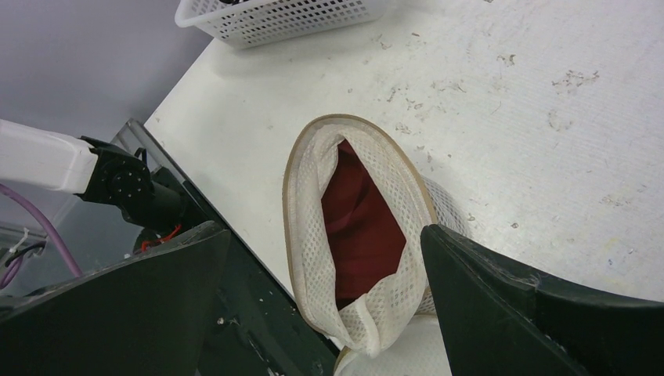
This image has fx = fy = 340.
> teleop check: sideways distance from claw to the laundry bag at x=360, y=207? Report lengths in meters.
0.033 meters right to line up with the laundry bag at x=360, y=207.
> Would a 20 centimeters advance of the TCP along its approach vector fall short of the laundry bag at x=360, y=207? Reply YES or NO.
NO.
